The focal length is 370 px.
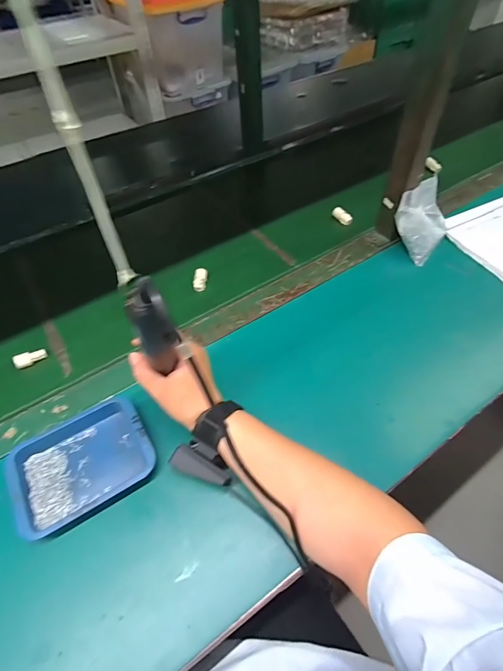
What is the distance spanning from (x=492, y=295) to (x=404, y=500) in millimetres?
971

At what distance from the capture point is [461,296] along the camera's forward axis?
2.077ft

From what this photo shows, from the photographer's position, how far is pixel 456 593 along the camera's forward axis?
27.2 centimetres

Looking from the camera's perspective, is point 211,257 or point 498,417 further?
point 498,417

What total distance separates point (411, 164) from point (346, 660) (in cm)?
65.6

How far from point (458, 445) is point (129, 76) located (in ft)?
8.56

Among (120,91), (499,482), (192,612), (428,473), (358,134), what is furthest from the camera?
(120,91)

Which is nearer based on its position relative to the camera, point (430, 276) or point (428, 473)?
point (430, 276)

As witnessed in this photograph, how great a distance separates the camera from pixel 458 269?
64.9 centimetres

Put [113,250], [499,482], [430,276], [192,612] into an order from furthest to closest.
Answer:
[499,482] > [430,276] > [192,612] > [113,250]

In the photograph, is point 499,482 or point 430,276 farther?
point 499,482

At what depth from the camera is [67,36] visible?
5.714ft

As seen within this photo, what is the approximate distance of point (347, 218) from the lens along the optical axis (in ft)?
2.43

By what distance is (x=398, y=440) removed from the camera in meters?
0.70

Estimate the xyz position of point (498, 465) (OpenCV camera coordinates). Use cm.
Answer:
(82.0, 43.1, 121.9)

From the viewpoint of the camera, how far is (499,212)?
31.22 inches

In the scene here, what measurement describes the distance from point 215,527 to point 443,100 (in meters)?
0.63

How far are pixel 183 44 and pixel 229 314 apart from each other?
79.07 inches

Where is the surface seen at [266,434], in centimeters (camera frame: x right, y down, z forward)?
(1.6, 11.0, 40.5)

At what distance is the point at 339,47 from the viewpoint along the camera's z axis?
2241mm

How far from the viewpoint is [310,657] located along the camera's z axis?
0.39m

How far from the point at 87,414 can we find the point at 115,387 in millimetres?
53

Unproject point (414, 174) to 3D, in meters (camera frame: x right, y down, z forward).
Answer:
(0.263, -0.260, 0.591)
